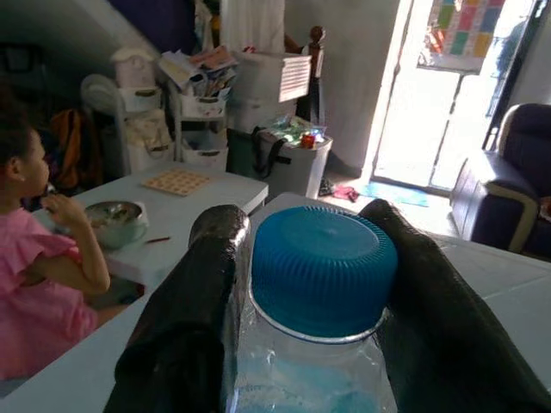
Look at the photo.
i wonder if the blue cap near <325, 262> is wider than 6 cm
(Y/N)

N.

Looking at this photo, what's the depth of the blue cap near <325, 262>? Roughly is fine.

Around 7 cm.

